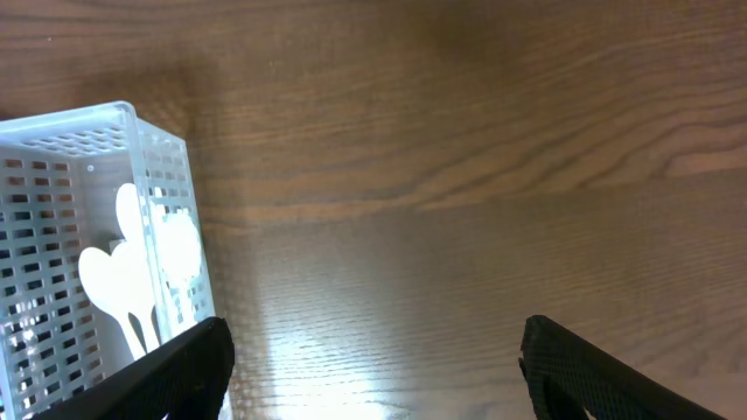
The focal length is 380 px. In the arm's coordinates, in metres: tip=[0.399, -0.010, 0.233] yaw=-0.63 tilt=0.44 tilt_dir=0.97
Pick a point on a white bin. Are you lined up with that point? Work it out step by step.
White bin: pixel (82, 151)
Going straight down, the gripper lands at: (374, 251)
Offset right in the image ≈ -0.249 m
Offset up in the image ≈ 0.086 m
Image right, in the arm's axes = (cos(yaw), sin(yaw)) = (cos(-0.63), sin(-0.63)) = (0.808, -0.589)
Image up, in the arm's axes = (-sin(yaw), cos(yaw)) = (0.589, 0.808)
Move = offset right × image right + offset up × image up = -0.249 × (0.808, -0.589) + 0.086 × (0.589, 0.808) = (-0.151, 0.216) m
Target = tip + move = (0.399, -0.010) + (-0.151, 0.216) = (0.248, 0.206) m
Length of the move = √((-0.151)² + 0.216²) = 0.264 m
Lined up (within 0.02 m)? 0.264 ≥ 0.02, so no
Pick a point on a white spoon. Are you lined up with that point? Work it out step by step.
White spoon: pixel (99, 279)
Going straight down, the gripper lands at: (374, 251)
Offset right in the image ≈ -0.238 m
Offset up in the image ≈ -0.025 m
Image right, in the arm's axes = (cos(yaw), sin(yaw)) = (cos(-0.63), sin(-0.63)) = (0.808, -0.589)
Image up, in the arm's axes = (-sin(yaw), cos(yaw)) = (0.589, 0.808)
Move = offset right × image right + offset up × image up = -0.238 × (0.808, -0.589) + (-0.025) × (0.589, 0.808) = (-0.207, 0.120) m
Target = tip + move = (0.399, -0.010) + (-0.207, 0.120) = (0.192, 0.110) m
Length of the move = √((-0.207)² + 0.120²) = 0.239 m
Lined up (within 0.02 m)? 0.239 ≥ 0.02, so no
